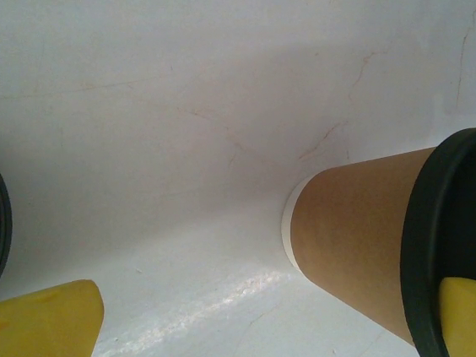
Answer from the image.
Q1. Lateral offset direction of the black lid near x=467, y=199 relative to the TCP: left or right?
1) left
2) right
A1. 2) right

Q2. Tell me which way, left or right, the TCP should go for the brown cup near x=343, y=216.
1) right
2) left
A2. 1) right

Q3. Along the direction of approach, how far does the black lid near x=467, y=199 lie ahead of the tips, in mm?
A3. 10 millimetres

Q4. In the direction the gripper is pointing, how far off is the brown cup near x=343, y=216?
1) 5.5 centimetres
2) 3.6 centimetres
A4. 2) 3.6 centimetres

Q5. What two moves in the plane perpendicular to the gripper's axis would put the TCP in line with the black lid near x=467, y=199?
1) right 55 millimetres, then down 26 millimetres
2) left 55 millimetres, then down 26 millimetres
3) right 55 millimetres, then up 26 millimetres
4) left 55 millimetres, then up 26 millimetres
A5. 3) right 55 millimetres, then up 26 millimetres

